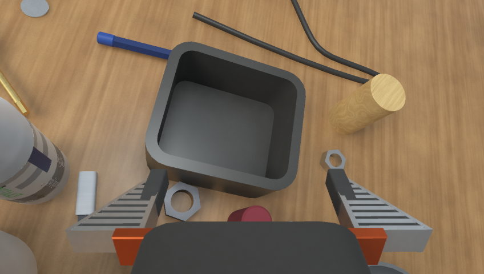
Tell me whether the pencil seen at 132,45 is above or below the gripper axis in the wrist view, and how far. Roughly is fine. Tell me briefly.
=> About 0.05 m up.
Is the cylinder seen at 367,104 within a radius of 0.27 m around the gripper fingertips?
=> Yes
In the camera's picture, would you move the gripper up or down to point at the coin seen at 35,8? Tell me briefly.
=> Up from the camera's view.
My fingers need to get to the plug seen at 86,194. Left or right, up or down, forward or back, by how much each? Roughly is fine. Reply in plain English.
=> 0.11 m to the left, 0.03 m down and 0.02 m forward, relative to the hand.
Is the pencil seen at 132,45 beyond where the jaws end up after a 0.049 m advance along their pointing direction?
=> Yes
With respect to the gripper, is the nut seen at 337,157 located on the left or on the right? Tell me briefly.
=> Going by the photo, right.
